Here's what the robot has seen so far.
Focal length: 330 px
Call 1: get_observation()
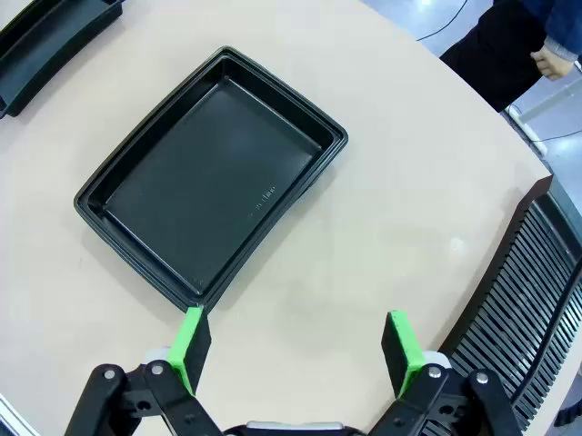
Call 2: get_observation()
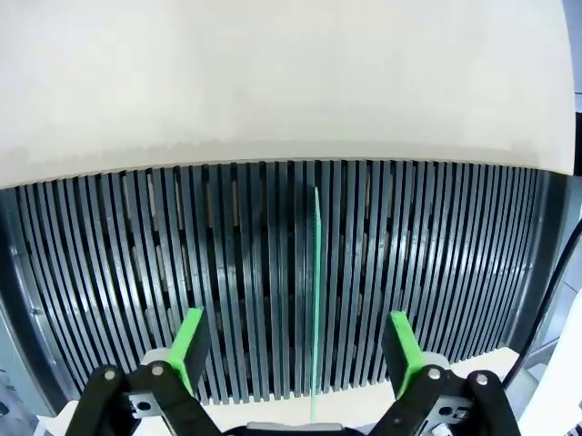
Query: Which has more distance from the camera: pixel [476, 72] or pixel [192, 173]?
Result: Pixel [476, 72].
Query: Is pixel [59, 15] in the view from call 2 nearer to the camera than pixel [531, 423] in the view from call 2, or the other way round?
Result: Pixel [59, 15] in the view from call 2.
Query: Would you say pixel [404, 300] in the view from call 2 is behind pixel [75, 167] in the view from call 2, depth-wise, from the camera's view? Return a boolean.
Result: True
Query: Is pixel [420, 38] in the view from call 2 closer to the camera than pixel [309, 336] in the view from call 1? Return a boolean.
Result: True
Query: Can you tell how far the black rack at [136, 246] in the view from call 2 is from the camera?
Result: 178 millimeters.
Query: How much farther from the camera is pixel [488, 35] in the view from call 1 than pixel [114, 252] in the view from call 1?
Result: 427 millimeters.
